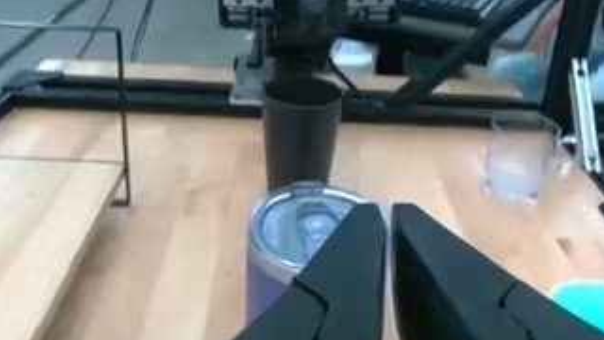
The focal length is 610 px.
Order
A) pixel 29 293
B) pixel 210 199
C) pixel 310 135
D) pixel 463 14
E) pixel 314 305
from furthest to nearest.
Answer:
1. pixel 463 14
2. pixel 210 199
3. pixel 310 135
4. pixel 29 293
5. pixel 314 305

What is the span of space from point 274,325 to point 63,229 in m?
0.48

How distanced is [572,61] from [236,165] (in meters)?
0.45

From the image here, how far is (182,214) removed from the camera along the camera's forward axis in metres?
0.61

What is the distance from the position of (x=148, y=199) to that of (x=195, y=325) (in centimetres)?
19.1

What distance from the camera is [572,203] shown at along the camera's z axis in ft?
2.18

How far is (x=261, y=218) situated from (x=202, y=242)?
162 mm

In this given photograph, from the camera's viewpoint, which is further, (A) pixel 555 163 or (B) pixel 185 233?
(A) pixel 555 163

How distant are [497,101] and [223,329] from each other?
554 millimetres

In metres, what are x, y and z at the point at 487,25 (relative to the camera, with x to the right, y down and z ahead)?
(0.240, -0.186, 0.766)

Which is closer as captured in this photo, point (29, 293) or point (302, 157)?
point (29, 293)

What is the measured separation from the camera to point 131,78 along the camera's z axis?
869mm

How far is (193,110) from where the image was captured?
0.81 metres

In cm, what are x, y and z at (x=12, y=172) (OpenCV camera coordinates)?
(-26.7, 0.2, 57.6)

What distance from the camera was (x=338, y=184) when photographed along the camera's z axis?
67.8 cm

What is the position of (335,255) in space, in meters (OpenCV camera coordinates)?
(0.005, 0.011, 0.084)

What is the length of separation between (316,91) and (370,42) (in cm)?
53.4

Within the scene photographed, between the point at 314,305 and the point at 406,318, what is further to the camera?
the point at 406,318

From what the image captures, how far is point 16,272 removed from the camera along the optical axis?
0.46m

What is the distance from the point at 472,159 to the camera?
0.74m

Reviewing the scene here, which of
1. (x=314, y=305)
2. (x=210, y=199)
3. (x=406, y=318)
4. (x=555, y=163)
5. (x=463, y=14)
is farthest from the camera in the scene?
(x=463, y=14)

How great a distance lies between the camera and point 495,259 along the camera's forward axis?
0.57 meters

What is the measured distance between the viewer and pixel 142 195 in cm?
63.7
